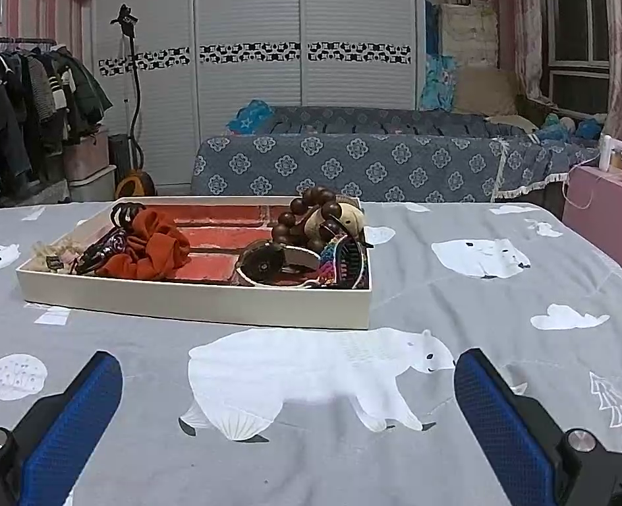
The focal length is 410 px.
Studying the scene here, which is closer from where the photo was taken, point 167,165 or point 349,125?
point 349,125

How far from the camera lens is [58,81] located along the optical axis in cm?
193.3

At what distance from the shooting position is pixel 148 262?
36.1 centimetres

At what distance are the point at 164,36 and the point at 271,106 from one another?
1.178 meters

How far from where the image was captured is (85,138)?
99.12 inches

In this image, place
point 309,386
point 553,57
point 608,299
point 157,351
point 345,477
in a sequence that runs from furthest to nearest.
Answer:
point 553,57, point 608,299, point 157,351, point 309,386, point 345,477

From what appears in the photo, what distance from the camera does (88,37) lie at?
295.9 centimetres

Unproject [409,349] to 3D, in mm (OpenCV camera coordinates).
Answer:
(70, 68, 275)

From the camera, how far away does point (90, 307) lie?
1.047ft

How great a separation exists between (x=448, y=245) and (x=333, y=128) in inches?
101.91

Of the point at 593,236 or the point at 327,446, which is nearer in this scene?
the point at 327,446

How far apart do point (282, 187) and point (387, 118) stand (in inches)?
73.45

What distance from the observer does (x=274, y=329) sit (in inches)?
12.03

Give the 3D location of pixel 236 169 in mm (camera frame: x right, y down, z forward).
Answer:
(-288, -322, 1536)

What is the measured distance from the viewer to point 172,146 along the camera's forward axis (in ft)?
11.195

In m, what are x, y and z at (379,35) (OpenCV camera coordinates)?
(0.617, -1.851, 3.110)

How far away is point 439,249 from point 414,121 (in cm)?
287.2

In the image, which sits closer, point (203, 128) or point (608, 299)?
point (608, 299)

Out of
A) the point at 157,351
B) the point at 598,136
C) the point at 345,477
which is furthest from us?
the point at 598,136

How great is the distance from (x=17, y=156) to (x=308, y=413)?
6.655ft

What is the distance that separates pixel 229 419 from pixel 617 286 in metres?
0.376

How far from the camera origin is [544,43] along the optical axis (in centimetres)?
271.2

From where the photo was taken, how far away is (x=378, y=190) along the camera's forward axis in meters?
1.588
